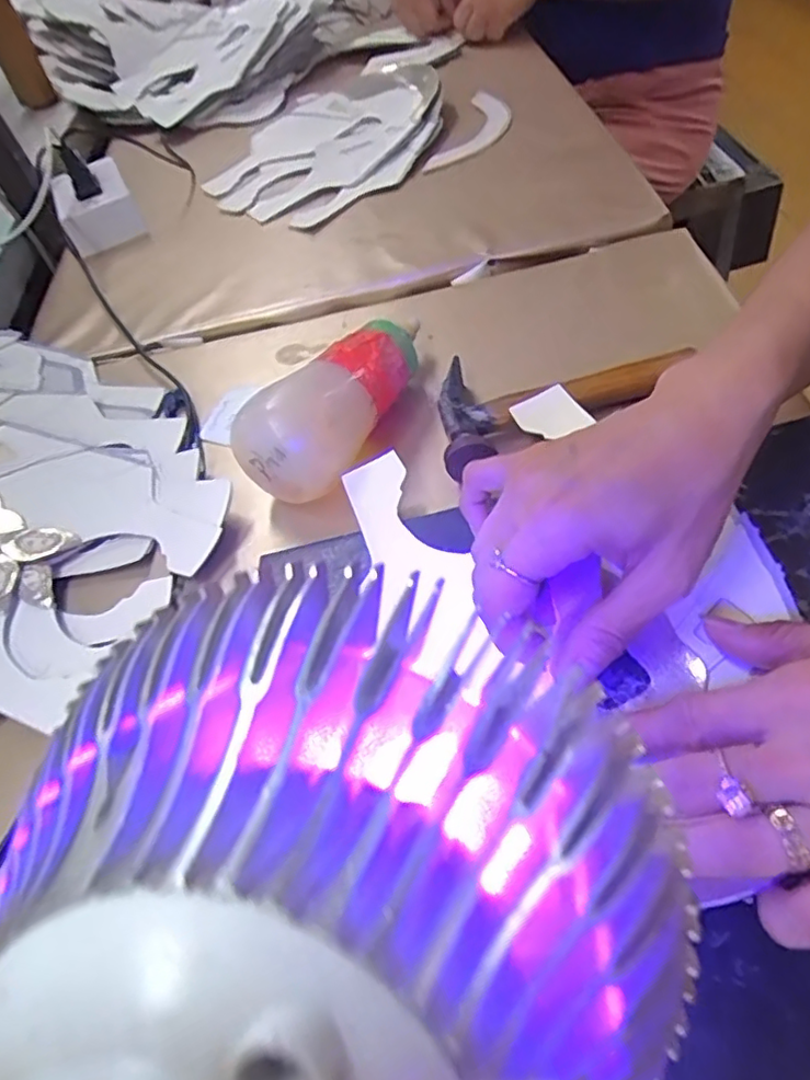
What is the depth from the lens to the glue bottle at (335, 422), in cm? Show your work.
Edge pixels: (388, 320), (257, 486)
Physical size across the view ≈ 12.6 cm
Size in pixels = sqrt((388 - 257)^2 + (486 - 320)^2) = 211 px
Focal length ≈ 660 px
Depth = focal length * physical size / size in pixels = 660 * 12.6 / 211 = 39.4 cm
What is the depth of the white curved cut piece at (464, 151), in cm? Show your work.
Edge pixels: (485, 91), (426, 173)
Physical size across the view ≈ 9.9 cm
Size in pixels = sqrt((485 - 426)^2 + (173 - 91)^2) = 101 px
Depth = focal length * physical size / size in pixels = 660 * 9.9 / 101 = 64.7 cm
